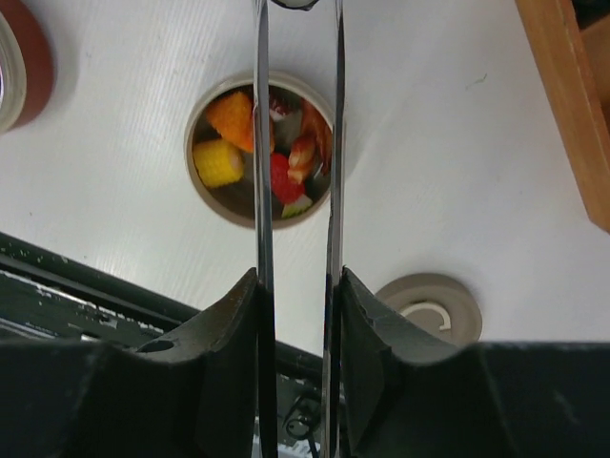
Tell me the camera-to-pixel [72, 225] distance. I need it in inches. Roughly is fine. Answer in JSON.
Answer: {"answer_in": 14}
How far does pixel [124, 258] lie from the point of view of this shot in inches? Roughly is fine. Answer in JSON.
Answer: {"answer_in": 14}
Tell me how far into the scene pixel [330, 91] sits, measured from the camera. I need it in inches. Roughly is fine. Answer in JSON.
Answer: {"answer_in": 11}
